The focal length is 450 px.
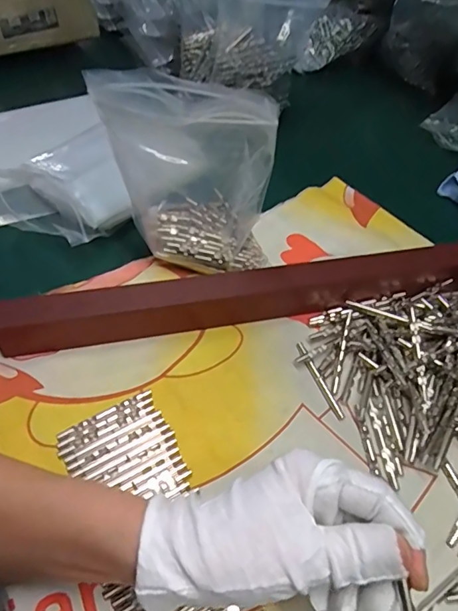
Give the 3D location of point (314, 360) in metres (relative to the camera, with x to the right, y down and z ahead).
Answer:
(0.067, 0.043, 0.353)

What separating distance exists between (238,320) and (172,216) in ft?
0.376

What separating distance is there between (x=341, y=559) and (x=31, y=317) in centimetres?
25.0

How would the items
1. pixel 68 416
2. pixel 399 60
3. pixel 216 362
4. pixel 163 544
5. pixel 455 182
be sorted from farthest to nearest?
pixel 399 60
pixel 455 182
pixel 216 362
pixel 68 416
pixel 163 544

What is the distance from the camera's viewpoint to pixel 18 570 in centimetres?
23.3

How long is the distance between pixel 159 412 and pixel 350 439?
0.136m

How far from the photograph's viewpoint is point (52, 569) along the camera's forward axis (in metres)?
0.225

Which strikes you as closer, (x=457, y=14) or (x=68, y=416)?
(x=68, y=416)

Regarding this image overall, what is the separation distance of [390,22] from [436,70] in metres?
0.092

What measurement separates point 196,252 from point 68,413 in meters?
0.165

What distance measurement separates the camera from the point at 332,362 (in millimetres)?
353

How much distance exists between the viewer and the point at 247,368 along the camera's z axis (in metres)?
0.350

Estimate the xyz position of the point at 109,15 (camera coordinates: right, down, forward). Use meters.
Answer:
(-0.172, -0.419, 0.656)

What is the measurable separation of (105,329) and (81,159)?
0.194 m

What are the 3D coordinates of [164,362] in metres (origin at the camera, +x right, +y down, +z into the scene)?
(-0.049, 0.043, 0.344)

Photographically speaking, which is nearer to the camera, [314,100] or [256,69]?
[256,69]

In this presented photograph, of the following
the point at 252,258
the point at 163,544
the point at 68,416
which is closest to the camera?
the point at 163,544

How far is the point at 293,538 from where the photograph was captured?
0.189 metres

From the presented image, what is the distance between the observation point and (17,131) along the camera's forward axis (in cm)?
55.8

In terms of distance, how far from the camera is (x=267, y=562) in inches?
7.29

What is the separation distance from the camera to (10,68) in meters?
0.632

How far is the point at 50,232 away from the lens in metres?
0.413

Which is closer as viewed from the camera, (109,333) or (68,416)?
(68,416)
